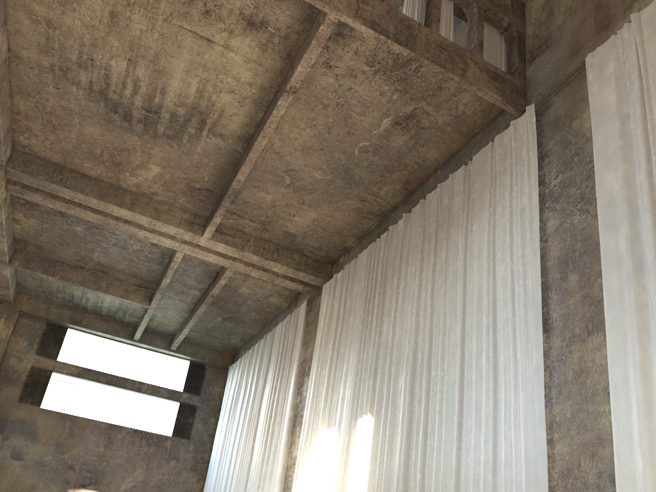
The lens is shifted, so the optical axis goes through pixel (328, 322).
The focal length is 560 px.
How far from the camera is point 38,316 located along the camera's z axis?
20471 mm

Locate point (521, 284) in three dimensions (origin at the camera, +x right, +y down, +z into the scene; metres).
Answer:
(2.69, -0.53, 7.81)

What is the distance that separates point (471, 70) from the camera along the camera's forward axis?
8.96 meters

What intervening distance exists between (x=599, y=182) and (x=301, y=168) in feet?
21.5

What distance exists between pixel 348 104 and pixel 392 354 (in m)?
4.68

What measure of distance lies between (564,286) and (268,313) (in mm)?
12832

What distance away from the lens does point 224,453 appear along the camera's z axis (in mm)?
19454

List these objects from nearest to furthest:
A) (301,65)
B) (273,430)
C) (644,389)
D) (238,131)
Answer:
(644,389) → (301,65) → (238,131) → (273,430)

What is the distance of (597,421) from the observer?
6.25 m

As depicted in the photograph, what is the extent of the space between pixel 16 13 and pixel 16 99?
2250 millimetres

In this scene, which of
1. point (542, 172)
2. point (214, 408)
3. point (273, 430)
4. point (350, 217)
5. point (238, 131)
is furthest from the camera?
point (214, 408)

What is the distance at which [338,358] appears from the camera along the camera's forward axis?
1295cm

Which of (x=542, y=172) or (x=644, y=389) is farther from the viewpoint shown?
(x=542, y=172)

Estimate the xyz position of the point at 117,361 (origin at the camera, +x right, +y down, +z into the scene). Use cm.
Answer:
(-1820, 342, 4869)

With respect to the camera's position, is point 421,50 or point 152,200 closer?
point 421,50

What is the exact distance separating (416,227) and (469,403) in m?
4.42

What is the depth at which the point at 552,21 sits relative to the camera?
937 cm

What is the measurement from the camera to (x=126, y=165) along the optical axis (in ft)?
41.8

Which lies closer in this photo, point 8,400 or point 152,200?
point 152,200

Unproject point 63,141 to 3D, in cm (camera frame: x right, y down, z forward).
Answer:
(-577, -393, 1229)

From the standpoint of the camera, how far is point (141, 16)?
9.16 m

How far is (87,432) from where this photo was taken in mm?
20209

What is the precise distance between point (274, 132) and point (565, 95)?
5.39 metres
